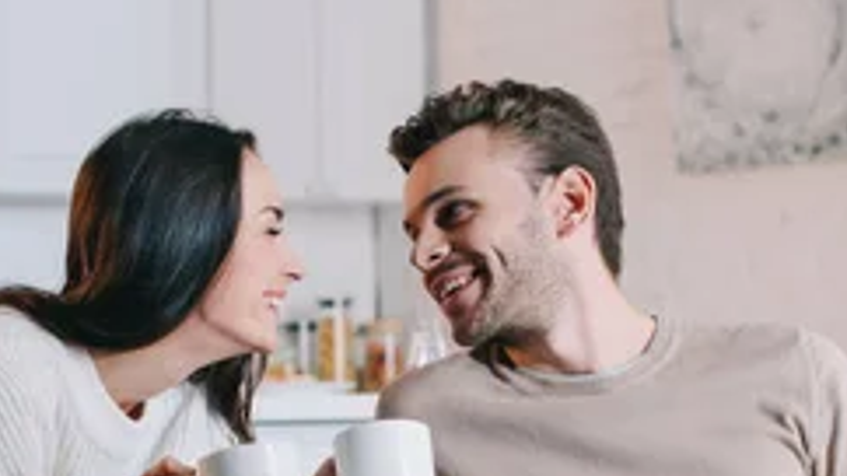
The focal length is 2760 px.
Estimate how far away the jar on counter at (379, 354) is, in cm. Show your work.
Edges: (382, 318), (378, 391)
Real span ≈ 18.7 cm
Apparent span = √((382 - 378)² + (391 - 318)²) = 73 px
Depth = focal length · real span / apparent span = 2760 · 18.7 / 73 = 707.0 cm
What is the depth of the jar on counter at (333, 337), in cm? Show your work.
Edges: (334, 298), (333, 383)
Real span ≈ 21.7 cm
Apparent span = √((334 - 333)² + (383 - 298)²) = 85 px
Depth = focal length · real span / apparent span = 2760 · 21.7 / 85 = 704.6 cm
